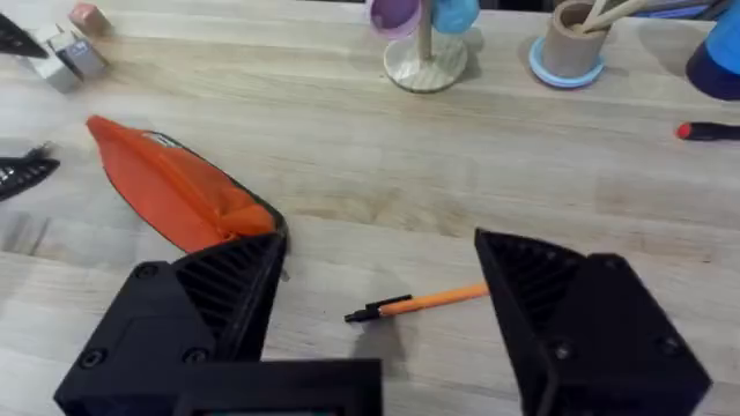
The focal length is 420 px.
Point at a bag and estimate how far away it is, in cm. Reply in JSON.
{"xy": [179, 188], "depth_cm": 36.8}
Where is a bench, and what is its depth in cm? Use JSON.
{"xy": [346, 162], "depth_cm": 46.4}
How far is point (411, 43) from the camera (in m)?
0.52
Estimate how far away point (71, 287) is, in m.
0.43
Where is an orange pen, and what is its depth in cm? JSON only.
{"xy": [419, 303], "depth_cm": 38.3}
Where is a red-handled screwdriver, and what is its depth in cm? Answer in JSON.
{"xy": [707, 131], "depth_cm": 42.2}
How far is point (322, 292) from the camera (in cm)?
40.6
